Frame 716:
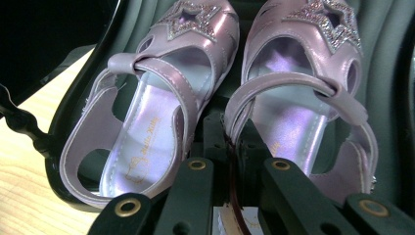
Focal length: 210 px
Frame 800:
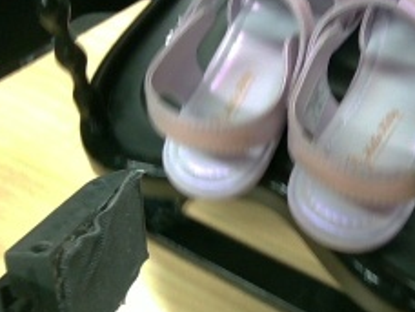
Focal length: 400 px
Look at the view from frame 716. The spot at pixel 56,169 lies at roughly 17.2 cm from the camera.
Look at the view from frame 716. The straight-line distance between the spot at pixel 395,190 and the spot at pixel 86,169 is 21.8 cm.
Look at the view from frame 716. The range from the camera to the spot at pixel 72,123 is 19.1 cm.
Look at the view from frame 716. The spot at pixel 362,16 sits 16.1 cm from the camera.
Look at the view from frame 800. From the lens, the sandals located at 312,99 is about 16.3 cm away.
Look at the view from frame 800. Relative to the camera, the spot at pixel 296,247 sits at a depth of 28.9 cm.
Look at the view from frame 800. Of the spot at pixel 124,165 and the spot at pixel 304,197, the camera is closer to the spot at pixel 304,197.
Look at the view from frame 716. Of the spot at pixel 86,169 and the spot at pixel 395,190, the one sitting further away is the spot at pixel 86,169.
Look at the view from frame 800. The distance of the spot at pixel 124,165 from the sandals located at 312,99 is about 11.1 cm.
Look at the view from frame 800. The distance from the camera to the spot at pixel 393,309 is 15.4 cm.
